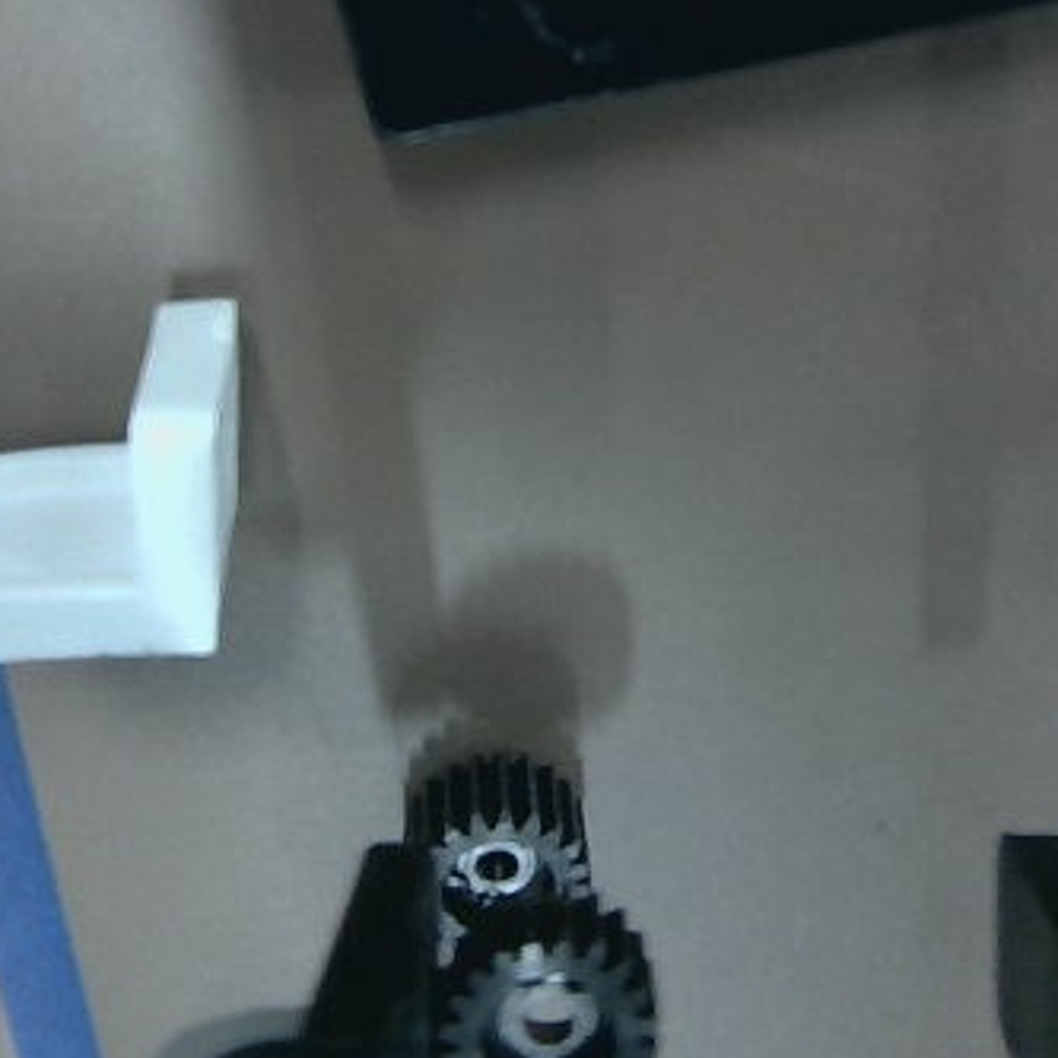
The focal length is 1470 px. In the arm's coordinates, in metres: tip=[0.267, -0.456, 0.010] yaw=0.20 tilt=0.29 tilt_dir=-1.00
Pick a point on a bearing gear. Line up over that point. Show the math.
Bearing gear: pixel (551, 983)
Where the gripper would land: (684, 796)
Gap right in the image ~ -0.018 m
Gap up in the image ~ -0.009 m
Image right, in the arm's axes = (cos(yaw), sin(yaw)) = (cos(0.20), sin(0.20)) = (0.980, 0.199)
Image up, in the arm's axes = (-sin(yaw), cos(yaw)) = (-0.199, 0.980)
Move = gap right * image right + gap up * image up = -0.018 * (0.980, 0.199) + (-0.009) * (-0.199, 0.980) = (-0.016, -0.012) m
Goal = tip + move = (0.267, -0.456) + (-0.016, -0.012) = (0.251, -0.468) m
Length of the move = sqrt((-0.016)**2 + (-0.012)**2) = 0.02000 m
Lined up to begin with (within 0.02 m)? 0.02000 >= 0.02, so no
